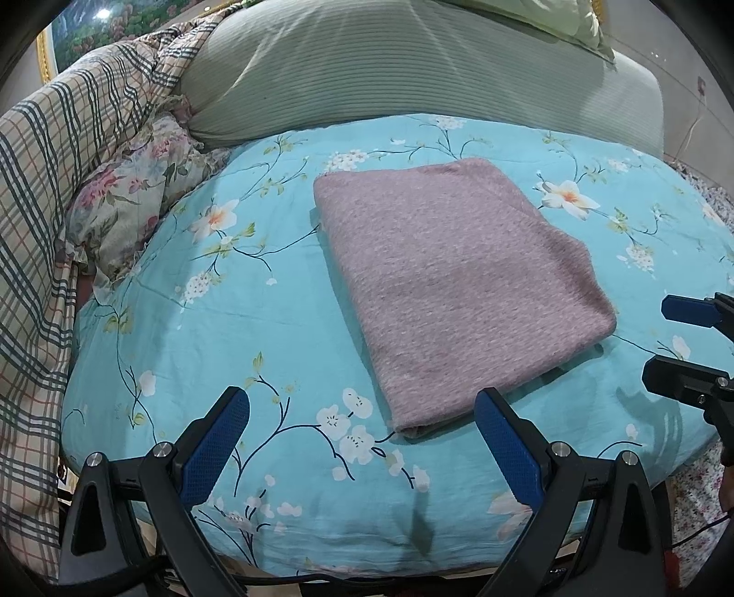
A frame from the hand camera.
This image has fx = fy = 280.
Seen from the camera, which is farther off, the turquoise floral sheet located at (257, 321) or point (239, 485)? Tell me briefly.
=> That's the turquoise floral sheet located at (257, 321).
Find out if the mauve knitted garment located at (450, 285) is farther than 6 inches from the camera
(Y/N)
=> Y.
